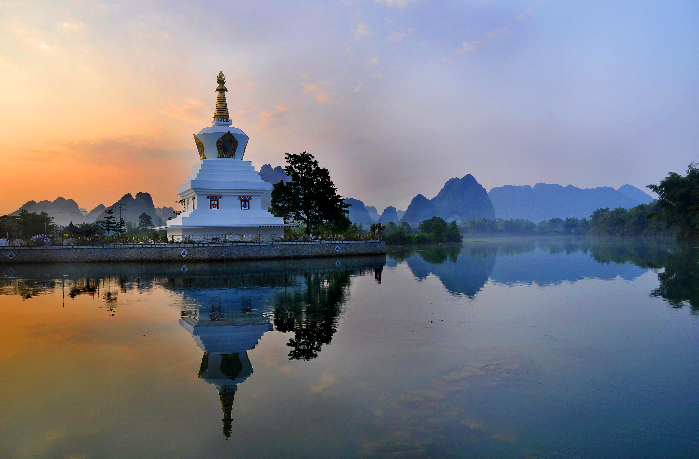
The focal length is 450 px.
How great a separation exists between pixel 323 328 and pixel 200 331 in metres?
3.05

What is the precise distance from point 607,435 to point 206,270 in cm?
2375

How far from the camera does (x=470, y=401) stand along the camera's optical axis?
6707 mm

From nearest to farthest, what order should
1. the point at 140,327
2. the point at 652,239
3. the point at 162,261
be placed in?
1. the point at 140,327
2. the point at 162,261
3. the point at 652,239

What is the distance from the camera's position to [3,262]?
101ft

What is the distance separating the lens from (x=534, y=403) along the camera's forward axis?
6648mm

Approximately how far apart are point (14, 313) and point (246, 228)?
22.5 meters

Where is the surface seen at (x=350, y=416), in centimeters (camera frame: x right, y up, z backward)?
(2, -263, -628)

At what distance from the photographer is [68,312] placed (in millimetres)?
13883

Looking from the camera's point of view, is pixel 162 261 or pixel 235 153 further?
pixel 235 153

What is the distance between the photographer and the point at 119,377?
26.1 ft

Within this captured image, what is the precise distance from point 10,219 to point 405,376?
67.2 m

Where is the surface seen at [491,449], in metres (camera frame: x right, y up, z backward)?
(1.71, -2.66, -5.42)

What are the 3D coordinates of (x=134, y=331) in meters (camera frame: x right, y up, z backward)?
(-5.38, -2.56, -11.21)

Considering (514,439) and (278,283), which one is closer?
(514,439)

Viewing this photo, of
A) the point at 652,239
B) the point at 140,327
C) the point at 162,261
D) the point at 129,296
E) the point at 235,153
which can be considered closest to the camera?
the point at 140,327

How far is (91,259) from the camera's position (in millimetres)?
31172

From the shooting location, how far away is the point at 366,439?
223 inches

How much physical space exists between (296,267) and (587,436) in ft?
76.6

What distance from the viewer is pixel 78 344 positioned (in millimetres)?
10102

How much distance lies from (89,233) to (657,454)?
45.9 meters

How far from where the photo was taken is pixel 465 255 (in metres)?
43.8
